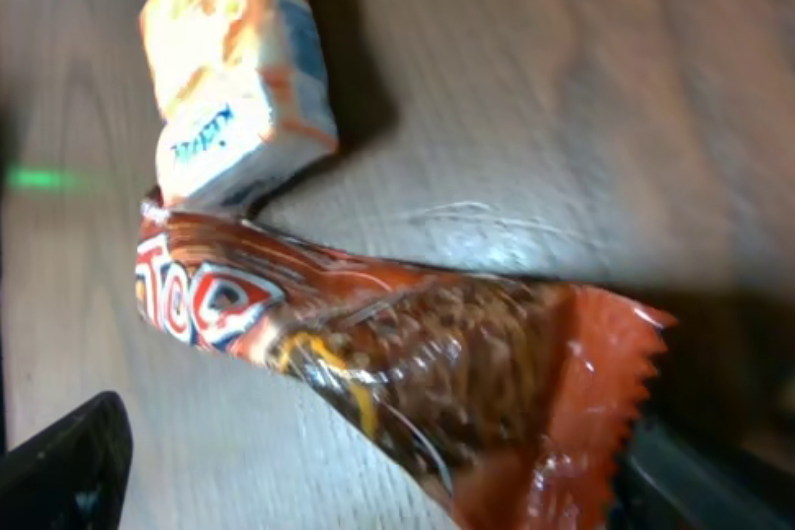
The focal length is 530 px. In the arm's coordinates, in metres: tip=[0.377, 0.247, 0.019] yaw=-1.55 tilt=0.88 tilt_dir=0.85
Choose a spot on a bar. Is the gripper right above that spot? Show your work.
Bar: at (437, 359)
Where the gripper would land: (342, 427)
Offset right in the picture ≈ 0.017 m
Offset up in the picture ≈ 0.013 m
Picture right, in the arm's axes = (cos(yaw), sin(yaw)) = (cos(-1.55), sin(-1.55)) = (0.021, -1.000)
Picture up, in the arm's axes = (-sin(yaw), cos(yaw)) = (1.000, 0.021)
Move = offset right × picture right + offset up × picture up = 0.017 × (0.021, -1.000) + 0.013 × (1.000, 0.021) = (0.013, -0.017) m
Goal = tip + move = (0.377, 0.247) + (0.013, -0.017) = (0.390, 0.230) m
Length of the move = √(0.013² + (-0.017)²) = 0.021 m
Lined up (within 0.02 m)? 0.021 ≥ 0.02, so no
